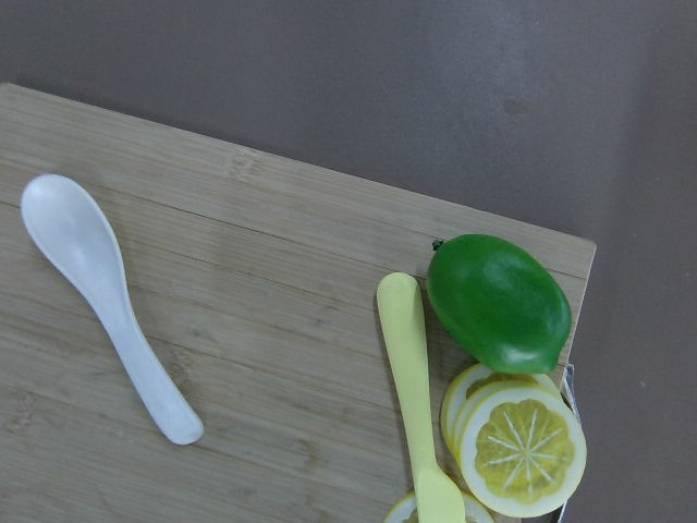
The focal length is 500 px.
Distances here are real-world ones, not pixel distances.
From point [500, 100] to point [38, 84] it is 10.3 inches.
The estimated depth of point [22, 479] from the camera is 10.1 inches.
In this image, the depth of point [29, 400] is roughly 10.2 inches.
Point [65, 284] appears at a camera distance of 10.4 inches.
